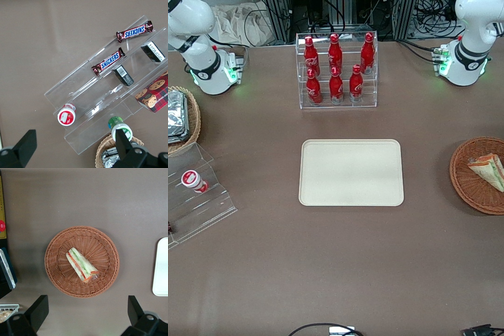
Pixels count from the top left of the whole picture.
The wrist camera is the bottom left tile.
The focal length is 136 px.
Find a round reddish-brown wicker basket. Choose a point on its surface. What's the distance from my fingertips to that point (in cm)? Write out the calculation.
Where the fingertips would meet: pixel (89, 297), depth ≈ 16.3 cm
Round reddish-brown wicker basket: pixel (56, 252), depth ≈ 55.2 cm
Ahead = object depth - fingertip depth = 55.2 - 16.3 = 38.9 cm
Right of the fingertips ≈ -16.3 cm
Down from the fingertips ≈ -5.9 cm
Straight-line distance = √(ahead² + right² + down²) = √(38.9² + (-16.3)² + (-5.9)²) = 42.6 cm
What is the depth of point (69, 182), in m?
0.516
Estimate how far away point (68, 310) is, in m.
0.640
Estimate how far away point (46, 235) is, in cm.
56.0
